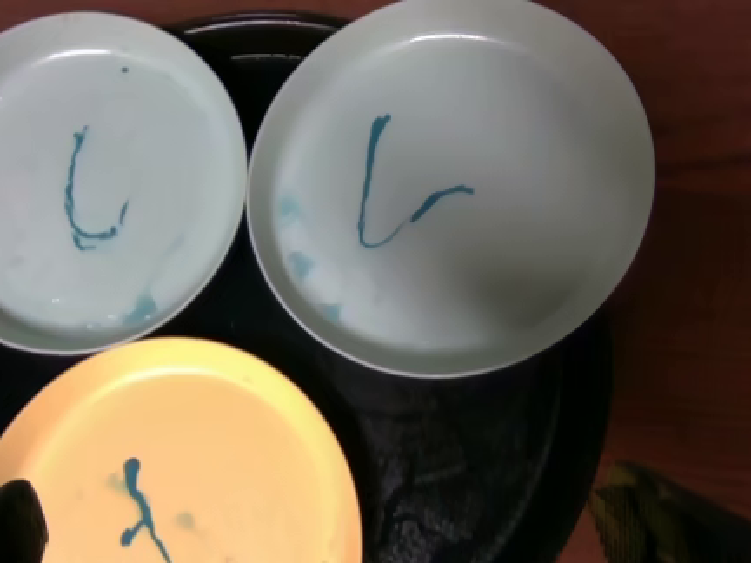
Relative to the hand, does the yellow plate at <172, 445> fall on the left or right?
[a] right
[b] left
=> [b] left
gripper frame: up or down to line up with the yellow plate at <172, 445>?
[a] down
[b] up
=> [a] down
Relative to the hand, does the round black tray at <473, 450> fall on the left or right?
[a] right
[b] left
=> [a] right
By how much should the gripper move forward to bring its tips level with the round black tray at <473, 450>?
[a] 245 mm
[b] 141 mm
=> [b] 141 mm
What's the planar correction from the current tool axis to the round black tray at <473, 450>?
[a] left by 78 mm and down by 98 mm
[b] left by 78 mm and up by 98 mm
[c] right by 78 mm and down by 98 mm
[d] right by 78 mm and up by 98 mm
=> [c] right by 78 mm and down by 98 mm
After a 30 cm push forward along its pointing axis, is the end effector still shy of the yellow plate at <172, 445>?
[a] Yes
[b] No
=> [b] No
